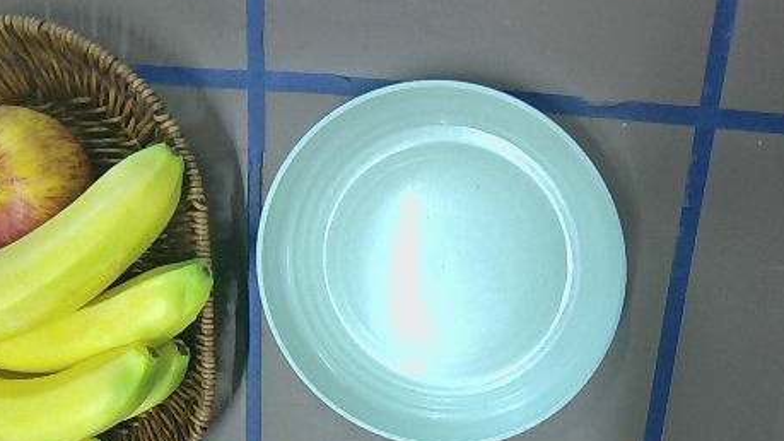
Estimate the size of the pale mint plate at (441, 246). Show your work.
Real size ≈ 19.5 cm
Edges: (310, 132), (573, 395)
Size in pixels = √((573 - 310)² + (395 - 132)²) = 372 px
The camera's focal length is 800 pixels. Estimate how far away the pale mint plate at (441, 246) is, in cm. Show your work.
Depth = focal length × real size / size in pixels = 800 × 19.5 / 372 = 41.9 cm
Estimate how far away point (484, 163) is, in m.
0.418
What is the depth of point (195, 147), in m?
0.444
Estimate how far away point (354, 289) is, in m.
0.445
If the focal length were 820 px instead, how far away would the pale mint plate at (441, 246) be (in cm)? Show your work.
Depth = focal length × real size / size in pixels = 820 × 19.5 / 372 = 43.0 cm
